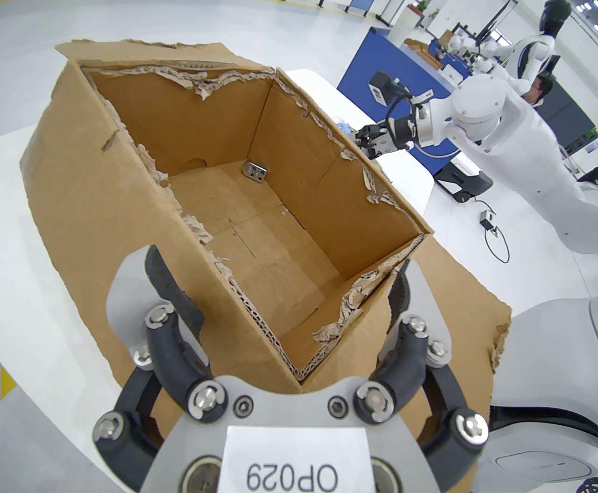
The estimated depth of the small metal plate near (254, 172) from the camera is 40.5 cm.
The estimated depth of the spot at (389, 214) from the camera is 30.7 cm.
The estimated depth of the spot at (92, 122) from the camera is 16.0 cm.
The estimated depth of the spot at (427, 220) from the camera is 195.6 cm.
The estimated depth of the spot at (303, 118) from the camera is 33.2 cm.
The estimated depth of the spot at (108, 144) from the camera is 15.4 cm.
